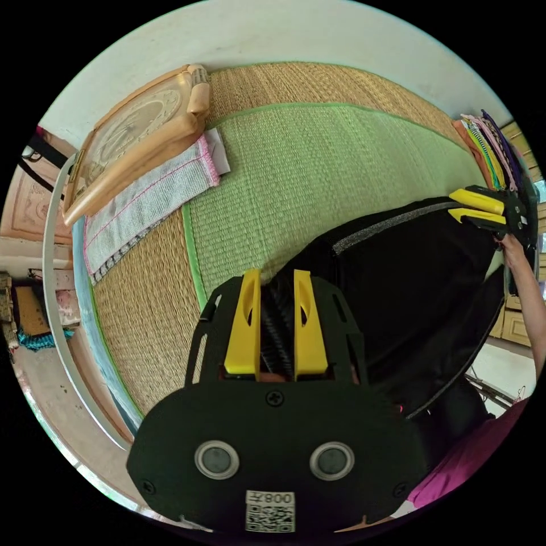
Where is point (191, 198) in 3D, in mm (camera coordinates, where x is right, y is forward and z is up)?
(-161, 258, 151)

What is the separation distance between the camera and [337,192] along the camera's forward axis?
26.6 centimetres

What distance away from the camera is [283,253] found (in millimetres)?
267

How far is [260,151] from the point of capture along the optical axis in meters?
0.26

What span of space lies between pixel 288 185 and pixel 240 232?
125 mm

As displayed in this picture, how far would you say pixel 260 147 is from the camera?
0.26m

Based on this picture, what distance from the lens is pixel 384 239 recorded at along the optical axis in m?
0.27

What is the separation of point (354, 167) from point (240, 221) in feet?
0.87

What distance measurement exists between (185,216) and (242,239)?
12.5cm

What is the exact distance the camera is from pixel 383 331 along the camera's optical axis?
263 millimetres

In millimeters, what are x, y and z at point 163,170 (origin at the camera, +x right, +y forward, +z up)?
(-225, 228, 213)

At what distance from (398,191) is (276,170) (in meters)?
0.28

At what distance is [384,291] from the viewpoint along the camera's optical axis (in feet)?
0.88

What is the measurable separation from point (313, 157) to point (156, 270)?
1.265ft

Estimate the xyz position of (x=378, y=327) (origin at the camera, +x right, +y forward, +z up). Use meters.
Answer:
(0.201, 0.264, -0.099)

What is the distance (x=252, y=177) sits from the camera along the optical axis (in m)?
0.26

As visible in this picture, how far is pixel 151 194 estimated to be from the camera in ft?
0.74
